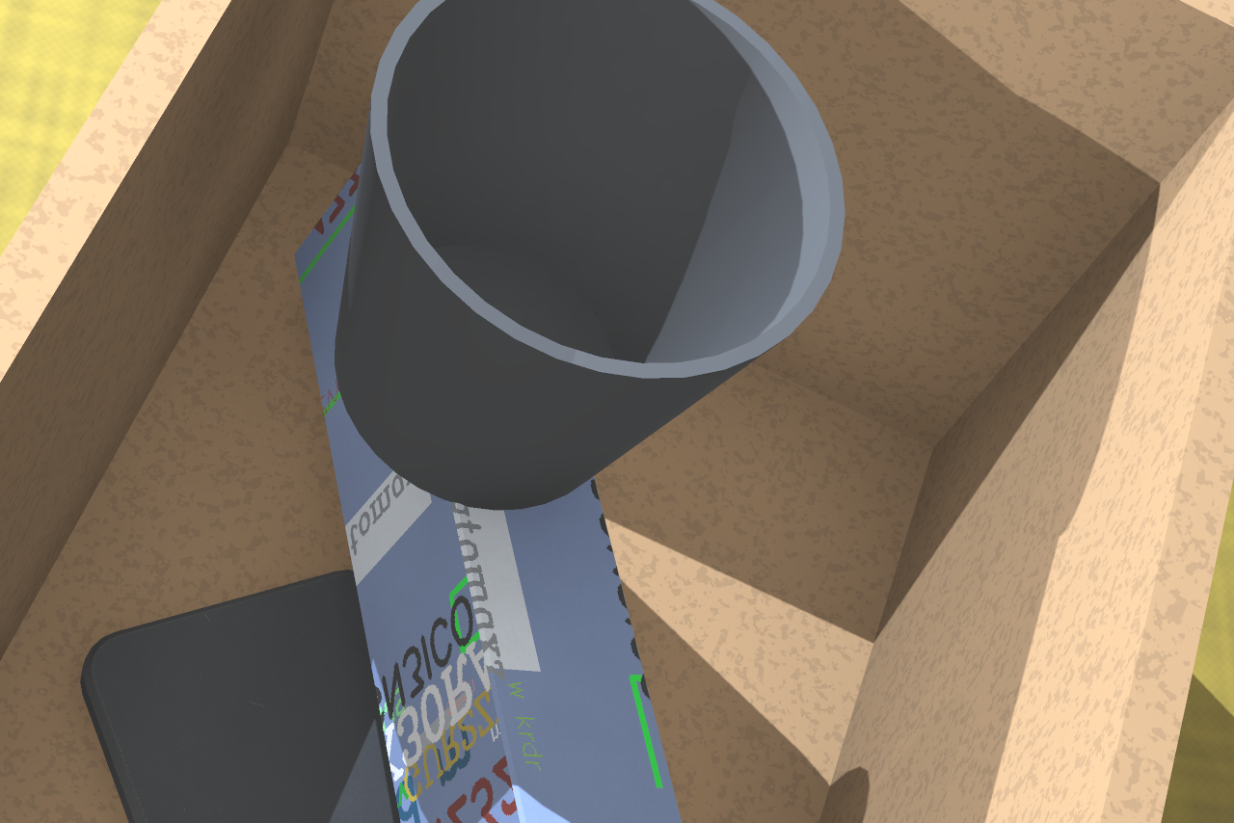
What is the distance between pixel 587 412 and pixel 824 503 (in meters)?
0.168

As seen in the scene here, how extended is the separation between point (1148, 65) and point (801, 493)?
15.2 cm

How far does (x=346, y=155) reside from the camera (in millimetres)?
592

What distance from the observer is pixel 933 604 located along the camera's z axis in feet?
1.757

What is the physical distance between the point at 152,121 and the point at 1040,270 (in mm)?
236

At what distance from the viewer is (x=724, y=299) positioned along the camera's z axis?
477 millimetres

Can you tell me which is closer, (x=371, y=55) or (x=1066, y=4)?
(x=1066, y=4)

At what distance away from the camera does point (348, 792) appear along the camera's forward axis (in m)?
0.507

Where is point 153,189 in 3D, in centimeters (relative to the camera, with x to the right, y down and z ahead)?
(-8.0, -3.8, 41.2)

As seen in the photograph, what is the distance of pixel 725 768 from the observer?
0.546 metres

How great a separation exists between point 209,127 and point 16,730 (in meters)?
0.141

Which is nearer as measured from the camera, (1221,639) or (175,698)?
(175,698)

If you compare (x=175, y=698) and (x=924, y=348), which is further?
(x=924, y=348)

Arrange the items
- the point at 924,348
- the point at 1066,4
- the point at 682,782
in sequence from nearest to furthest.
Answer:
the point at 1066,4, the point at 682,782, the point at 924,348

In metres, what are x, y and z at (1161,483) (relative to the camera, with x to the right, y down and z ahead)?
(0.095, 0.013, 0.418)

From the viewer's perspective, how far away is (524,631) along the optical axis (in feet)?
1.576

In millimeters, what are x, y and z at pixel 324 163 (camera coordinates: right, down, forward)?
(-73, -62, 596)

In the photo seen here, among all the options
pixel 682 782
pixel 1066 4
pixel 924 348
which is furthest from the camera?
pixel 924 348

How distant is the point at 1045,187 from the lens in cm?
52.3

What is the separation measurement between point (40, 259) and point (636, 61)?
0.493ft

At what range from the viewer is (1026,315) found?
558 millimetres

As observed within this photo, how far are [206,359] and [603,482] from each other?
0.323ft

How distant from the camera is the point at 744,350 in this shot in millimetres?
426
